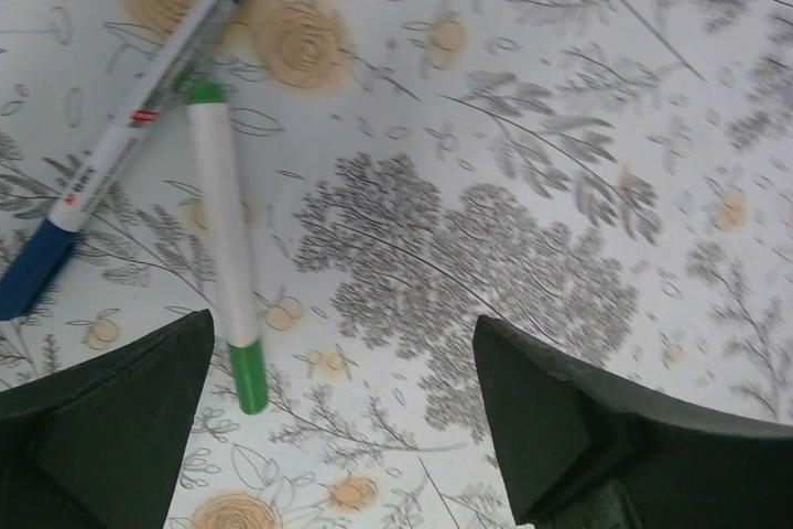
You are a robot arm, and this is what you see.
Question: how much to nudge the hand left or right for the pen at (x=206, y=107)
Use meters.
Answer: left by 0.044 m

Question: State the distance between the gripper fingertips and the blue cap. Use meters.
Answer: 0.114 m

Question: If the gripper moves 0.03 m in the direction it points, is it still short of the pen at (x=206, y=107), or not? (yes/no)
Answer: yes

